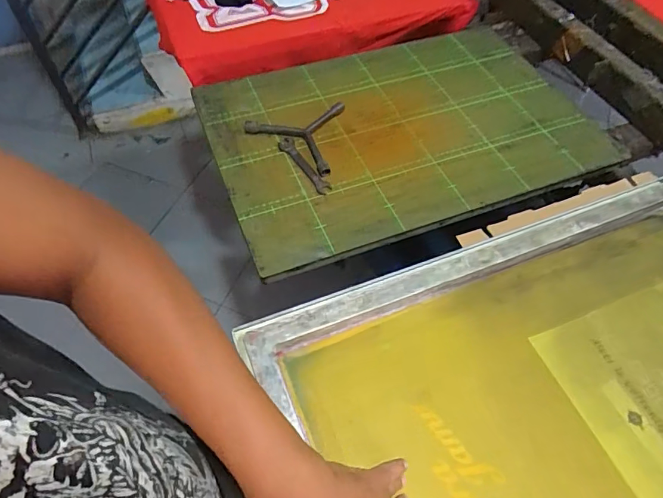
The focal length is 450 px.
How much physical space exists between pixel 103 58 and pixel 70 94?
27.3 centimetres

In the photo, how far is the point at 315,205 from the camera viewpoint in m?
0.619

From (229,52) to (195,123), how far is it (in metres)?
1.157

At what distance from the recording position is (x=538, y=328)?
51.5 centimetres

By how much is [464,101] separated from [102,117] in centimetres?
172.2

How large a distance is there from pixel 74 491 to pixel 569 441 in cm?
43.3

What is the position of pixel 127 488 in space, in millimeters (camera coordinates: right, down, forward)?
(-119, 139, 261)

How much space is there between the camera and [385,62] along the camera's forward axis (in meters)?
0.807

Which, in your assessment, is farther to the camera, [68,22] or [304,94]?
[68,22]

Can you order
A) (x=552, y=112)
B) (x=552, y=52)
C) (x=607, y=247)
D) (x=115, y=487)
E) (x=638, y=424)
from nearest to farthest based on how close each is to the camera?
(x=115, y=487), (x=638, y=424), (x=607, y=247), (x=552, y=112), (x=552, y=52)

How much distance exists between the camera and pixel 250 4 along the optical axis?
87.1cm

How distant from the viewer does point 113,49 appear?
6.601 ft

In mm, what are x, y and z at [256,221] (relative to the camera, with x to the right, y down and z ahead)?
(-100, -37, 597)

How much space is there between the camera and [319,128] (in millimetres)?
691

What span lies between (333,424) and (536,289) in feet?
0.959

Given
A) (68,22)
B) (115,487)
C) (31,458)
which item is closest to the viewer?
(31,458)

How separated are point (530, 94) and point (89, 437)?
2.571 feet

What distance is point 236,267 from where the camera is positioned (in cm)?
156.2

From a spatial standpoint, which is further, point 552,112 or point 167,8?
point 167,8

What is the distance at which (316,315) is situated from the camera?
0.491 m

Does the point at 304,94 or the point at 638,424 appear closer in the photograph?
the point at 638,424

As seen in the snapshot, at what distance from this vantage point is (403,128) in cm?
71.1

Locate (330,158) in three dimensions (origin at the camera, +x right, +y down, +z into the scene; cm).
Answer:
(-0.2, -13.4, 66.3)
